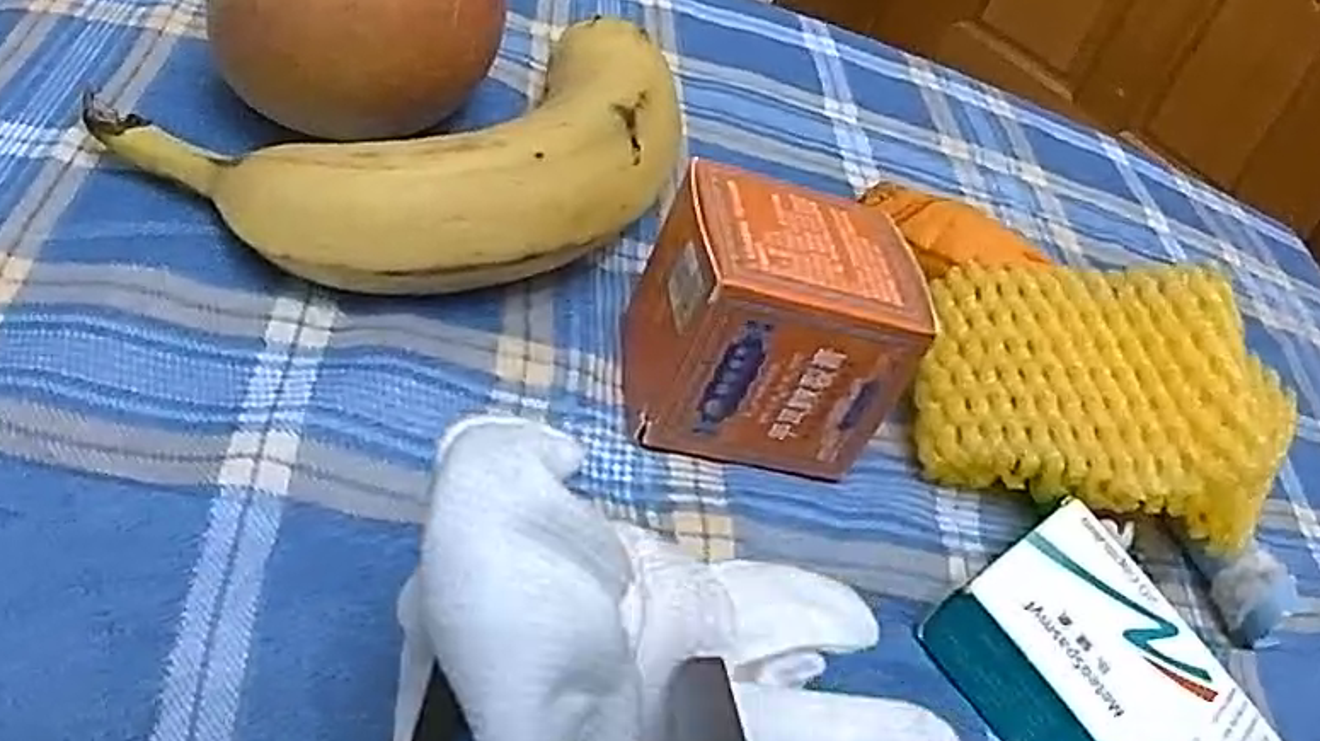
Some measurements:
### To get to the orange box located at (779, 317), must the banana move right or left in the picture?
right

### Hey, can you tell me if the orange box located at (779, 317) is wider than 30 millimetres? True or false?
true

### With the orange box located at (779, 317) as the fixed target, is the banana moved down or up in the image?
down

